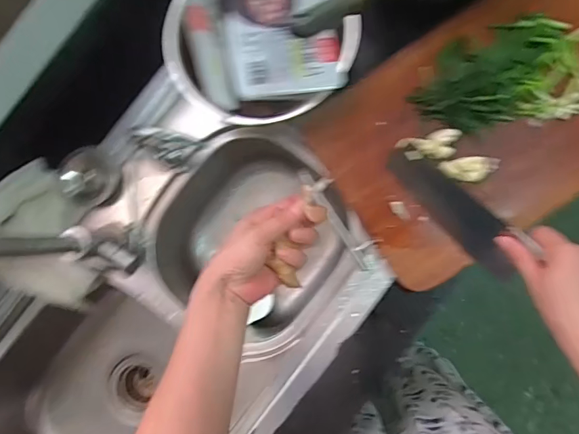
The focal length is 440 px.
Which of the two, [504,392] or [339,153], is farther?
[504,392]

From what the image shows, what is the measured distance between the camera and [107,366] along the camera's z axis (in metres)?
0.814

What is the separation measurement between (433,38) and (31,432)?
92.3cm

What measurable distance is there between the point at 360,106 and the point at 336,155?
0.241ft

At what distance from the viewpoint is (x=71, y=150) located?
0.689 meters

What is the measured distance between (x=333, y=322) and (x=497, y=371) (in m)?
0.940

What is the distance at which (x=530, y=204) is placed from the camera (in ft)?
1.748

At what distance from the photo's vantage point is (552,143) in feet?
1.609

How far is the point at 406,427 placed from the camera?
1.879 feet

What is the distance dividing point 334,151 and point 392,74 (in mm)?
131

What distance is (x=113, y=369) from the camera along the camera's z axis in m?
0.818

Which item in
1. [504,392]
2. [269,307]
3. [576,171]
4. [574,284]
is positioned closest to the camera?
[574,284]

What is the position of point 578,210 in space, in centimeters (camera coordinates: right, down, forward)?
(85.3, -2.0, 127.4)

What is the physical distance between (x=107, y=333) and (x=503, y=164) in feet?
2.325

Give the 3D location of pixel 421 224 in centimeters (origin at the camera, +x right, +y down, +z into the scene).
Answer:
(16.5, 1.0, 54.1)

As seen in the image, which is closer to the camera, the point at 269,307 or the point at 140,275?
the point at 140,275

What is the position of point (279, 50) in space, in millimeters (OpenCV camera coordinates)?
(-12, -197, 513)

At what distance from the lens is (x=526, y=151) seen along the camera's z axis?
1.672ft

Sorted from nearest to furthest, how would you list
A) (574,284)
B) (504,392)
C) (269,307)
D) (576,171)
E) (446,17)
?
1. (574,284)
2. (576,171)
3. (446,17)
4. (269,307)
5. (504,392)

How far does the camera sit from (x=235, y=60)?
0.519 meters

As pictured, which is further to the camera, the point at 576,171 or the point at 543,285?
the point at 576,171

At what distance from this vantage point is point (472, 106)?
1.750 feet

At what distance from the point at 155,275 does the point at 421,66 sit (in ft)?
1.552
